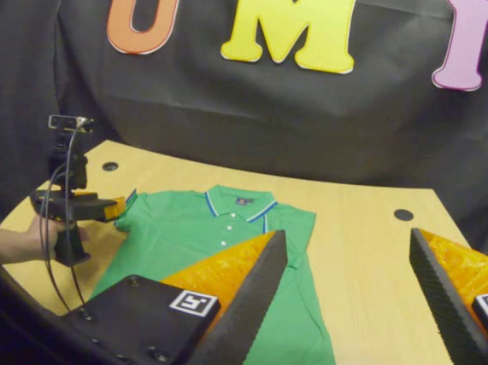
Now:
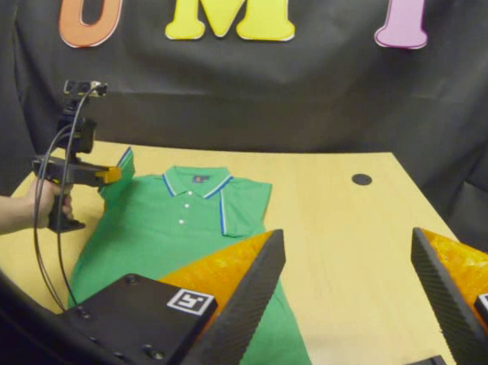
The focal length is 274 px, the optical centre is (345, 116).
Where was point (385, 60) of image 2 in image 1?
[439, 100]
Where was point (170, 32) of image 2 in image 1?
[226, 52]
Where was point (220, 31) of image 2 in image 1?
[277, 56]
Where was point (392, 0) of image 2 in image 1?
[452, 41]
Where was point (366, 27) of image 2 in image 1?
[424, 66]
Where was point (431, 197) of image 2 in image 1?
[466, 233]
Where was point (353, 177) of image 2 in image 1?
[395, 212]
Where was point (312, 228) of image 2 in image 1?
[352, 257]
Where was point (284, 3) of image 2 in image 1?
[345, 35]
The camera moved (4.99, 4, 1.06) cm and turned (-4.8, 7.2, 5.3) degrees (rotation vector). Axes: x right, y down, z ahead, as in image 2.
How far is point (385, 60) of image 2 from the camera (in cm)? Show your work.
Same point in image 1: (439, 100)
Lens distortion: too large to triangulate
Estimated depth ≈ 73.4 cm
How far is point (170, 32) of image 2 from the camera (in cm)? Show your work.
Same point in image 1: (226, 52)
Lens distortion: too large to triangulate
Estimated depth ≈ 59.3 cm
